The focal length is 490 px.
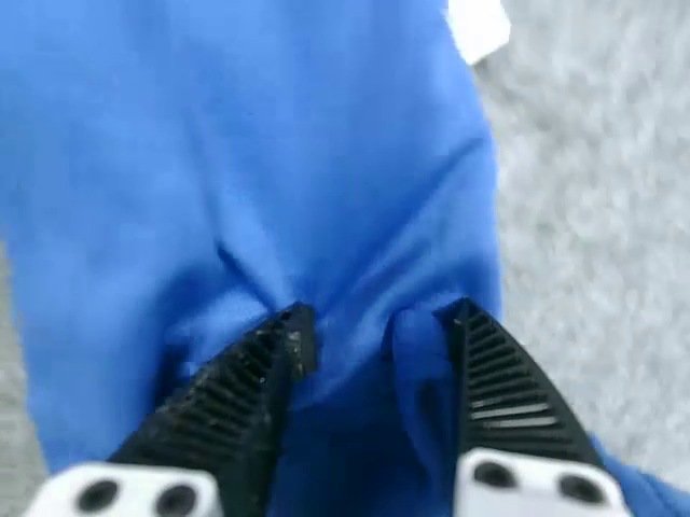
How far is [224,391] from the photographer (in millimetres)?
98

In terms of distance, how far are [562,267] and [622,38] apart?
2.36 inches

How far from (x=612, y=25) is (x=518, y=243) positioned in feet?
0.185

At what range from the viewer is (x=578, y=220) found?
0.440 feet

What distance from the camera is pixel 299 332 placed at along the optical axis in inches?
4.72

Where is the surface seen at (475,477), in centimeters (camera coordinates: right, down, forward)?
(2.1, 3.5, 7.6)

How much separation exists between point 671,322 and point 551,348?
1.57 inches

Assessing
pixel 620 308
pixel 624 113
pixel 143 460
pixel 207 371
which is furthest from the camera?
pixel 620 308

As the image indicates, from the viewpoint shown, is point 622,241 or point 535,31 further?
point 622,241

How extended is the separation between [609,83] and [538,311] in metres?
0.064

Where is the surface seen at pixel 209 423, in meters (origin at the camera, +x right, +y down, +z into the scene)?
(-0.024, 0.032, 0.091)

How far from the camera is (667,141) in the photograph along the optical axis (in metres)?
0.128

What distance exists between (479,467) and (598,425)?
0.118 meters

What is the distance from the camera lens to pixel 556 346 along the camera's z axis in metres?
0.151

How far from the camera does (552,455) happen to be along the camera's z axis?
0.266 feet

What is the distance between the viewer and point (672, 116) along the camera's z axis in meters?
0.126

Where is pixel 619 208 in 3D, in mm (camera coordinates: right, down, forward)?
(77, -12, 134)

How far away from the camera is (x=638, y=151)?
12.8cm

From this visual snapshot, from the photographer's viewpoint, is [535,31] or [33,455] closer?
[535,31]

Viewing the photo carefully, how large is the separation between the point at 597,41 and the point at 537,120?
2.2 centimetres

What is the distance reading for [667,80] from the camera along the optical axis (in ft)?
0.399

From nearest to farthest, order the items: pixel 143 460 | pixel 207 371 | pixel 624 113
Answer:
pixel 143 460
pixel 207 371
pixel 624 113

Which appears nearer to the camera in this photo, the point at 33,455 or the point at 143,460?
the point at 143,460
